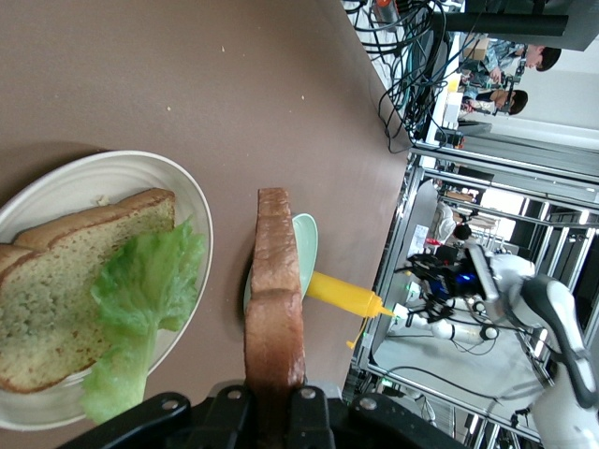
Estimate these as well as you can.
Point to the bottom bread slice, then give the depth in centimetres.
(66, 281), 22.0 centimeters
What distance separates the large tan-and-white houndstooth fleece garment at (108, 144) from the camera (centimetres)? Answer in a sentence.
I'd need a view that shows the large tan-and-white houndstooth fleece garment, and this one doesn't.
